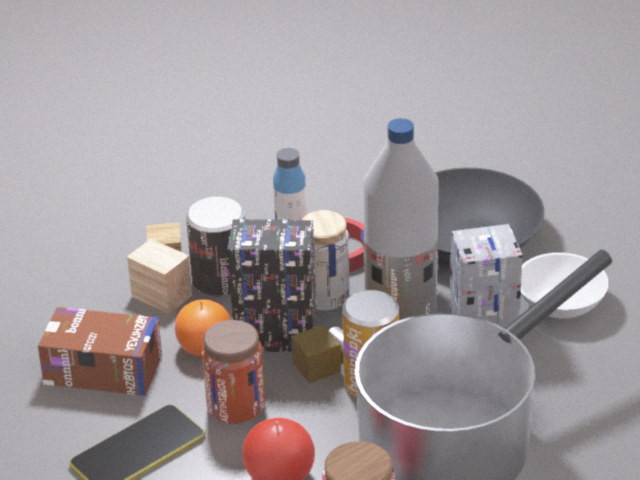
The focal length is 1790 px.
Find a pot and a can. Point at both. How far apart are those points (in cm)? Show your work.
Pot: at (456, 389), depth ~ 214.1 cm
Can: at (211, 243), depth ~ 224.7 cm
Offset in the image plane ~ 34.6 cm
Depth offset = 224.7 - 214.1 = 10.6 cm
Distance = sqrt(offset in the image plane**2 + depth offset**2) = sqrt(34.6**2 + 10.6**2) = 36.2 cm
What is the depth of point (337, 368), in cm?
217.0
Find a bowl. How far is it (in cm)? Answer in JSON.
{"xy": [551, 274], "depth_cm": 229.5}
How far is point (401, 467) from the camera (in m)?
1.977
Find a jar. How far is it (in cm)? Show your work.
Location: (233, 371)
Edge pixels: (229, 320), (236, 422)
Size in pixels = sqrt((236 - 229)**2 + (422 - 320)**2) = 102 px
Physical size ~ 12.0 cm
Depth = focal length * physical size / size in pixels = 1790 * 12.0 / 102 = 210.6 cm
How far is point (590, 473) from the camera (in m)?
2.027
